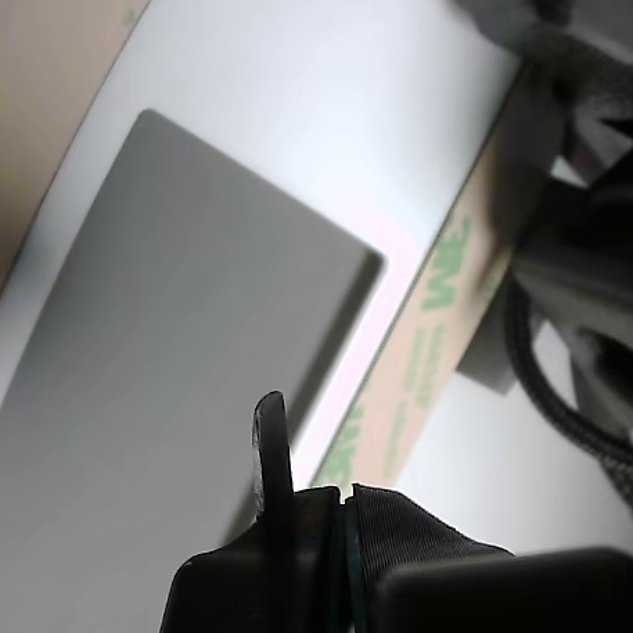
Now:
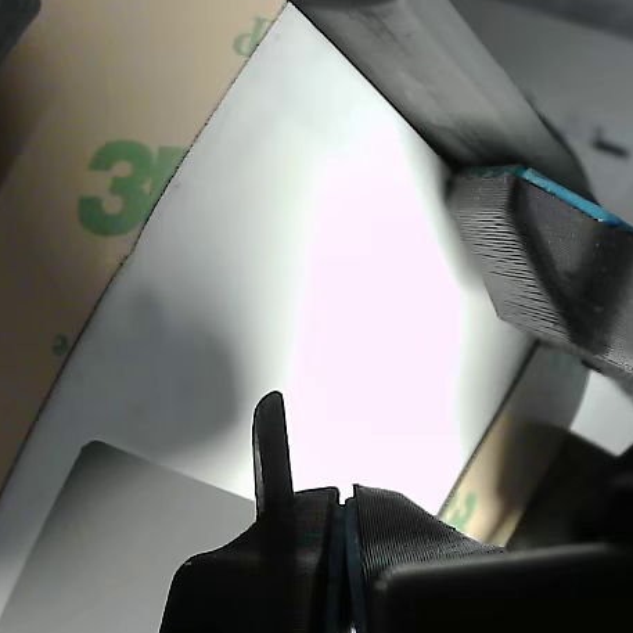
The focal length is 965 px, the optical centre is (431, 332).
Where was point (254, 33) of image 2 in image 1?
out of view
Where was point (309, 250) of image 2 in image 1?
out of view
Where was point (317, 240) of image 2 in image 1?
out of view
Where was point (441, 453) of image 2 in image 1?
[438, 170]
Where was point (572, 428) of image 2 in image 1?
[552, 174]
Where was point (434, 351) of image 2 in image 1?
[427, 72]
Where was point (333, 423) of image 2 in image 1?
[346, 121]
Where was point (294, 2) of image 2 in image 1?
out of view
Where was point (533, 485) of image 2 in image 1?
[522, 223]
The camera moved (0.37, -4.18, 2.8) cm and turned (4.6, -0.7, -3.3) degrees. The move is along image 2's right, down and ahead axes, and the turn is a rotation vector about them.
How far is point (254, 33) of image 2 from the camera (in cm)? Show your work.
In image 1: out of view, so can't triangulate
Estimated depth: about 11.4 cm
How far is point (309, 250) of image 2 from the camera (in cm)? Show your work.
In image 1: out of view, so can't triangulate
Estimated depth: about 13.8 cm
